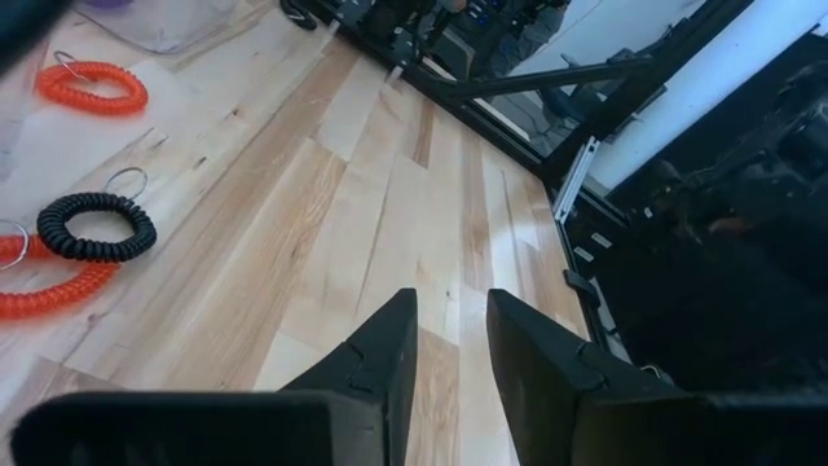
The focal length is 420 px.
Prompt: The orange keychain at column 56, row 78: how do the jaws need to move on all three axes to get there? (Unit: inches) Round it. Return JSON. Use signs: + is right and down and forward.
Response: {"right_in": -9, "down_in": -2, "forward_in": 7}

Prompt: how far left-right is the black coil at column 73, row 247 relative to the hand
(Unit: inches) Round it. Return JSON. Positive means right.
Response: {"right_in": -6}

Prompt: Is the black coil at column 73, row 247 still farther away than 2 in along the line the tool tip is pointing? Return JSON.
Response: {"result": true}

